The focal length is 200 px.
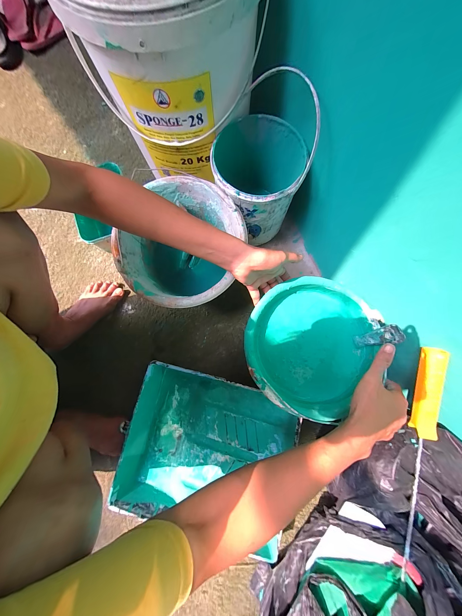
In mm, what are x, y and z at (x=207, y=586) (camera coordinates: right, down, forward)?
(-50, 587, 426)

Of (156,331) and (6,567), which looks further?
(156,331)

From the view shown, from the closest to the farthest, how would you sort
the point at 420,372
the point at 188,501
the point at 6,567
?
the point at 6,567 → the point at 188,501 → the point at 420,372

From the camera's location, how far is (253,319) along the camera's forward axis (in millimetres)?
368

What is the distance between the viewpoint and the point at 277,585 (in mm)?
401

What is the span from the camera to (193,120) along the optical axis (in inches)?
14.11

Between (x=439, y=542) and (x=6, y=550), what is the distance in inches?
24.51

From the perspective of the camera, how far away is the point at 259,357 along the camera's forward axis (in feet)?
1.273

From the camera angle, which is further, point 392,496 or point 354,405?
point 392,496

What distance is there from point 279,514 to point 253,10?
0.619m

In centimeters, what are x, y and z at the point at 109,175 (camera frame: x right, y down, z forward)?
(-14.9, -16.3, 24.8)

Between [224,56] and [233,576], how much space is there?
3.085 feet

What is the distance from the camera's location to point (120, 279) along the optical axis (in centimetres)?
55.3

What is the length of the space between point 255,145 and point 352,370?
1.647ft

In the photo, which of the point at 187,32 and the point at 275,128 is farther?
the point at 275,128

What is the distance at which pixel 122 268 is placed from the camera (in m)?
0.363

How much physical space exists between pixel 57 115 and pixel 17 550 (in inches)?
40.93

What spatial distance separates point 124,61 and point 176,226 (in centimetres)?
24.2

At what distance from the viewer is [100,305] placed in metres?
0.510

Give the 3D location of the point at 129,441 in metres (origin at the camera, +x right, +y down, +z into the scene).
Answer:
(-0.215, 0.281, 0.426)

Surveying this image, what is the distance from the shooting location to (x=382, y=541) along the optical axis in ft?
1.114

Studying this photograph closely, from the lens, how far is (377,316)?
0.360 metres

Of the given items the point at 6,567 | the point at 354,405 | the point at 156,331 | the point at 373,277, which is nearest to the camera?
the point at 6,567
